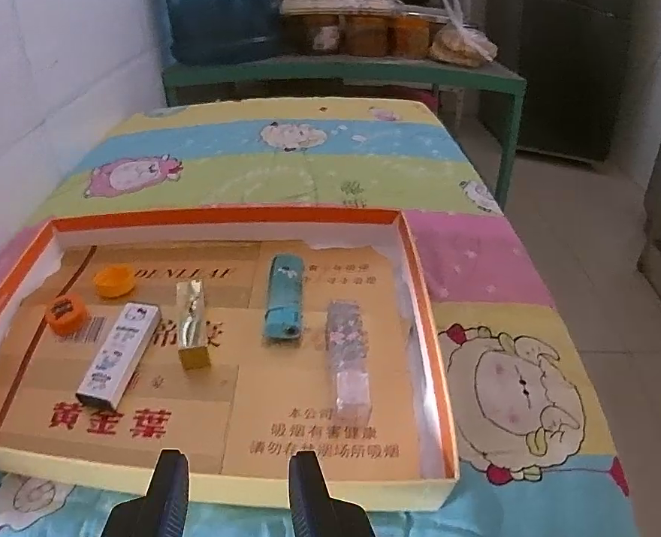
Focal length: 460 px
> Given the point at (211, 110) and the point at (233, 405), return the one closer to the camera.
Should be the point at (233, 405).
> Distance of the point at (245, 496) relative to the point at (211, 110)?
I'd say 62.7cm.
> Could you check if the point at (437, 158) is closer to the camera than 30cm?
no
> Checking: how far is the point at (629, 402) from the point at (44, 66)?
Looks like 127.7cm.
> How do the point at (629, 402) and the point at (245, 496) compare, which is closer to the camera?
The point at (245, 496) is nearer the lens.
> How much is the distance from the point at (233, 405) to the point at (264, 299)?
About 8.9cm, straight-line.
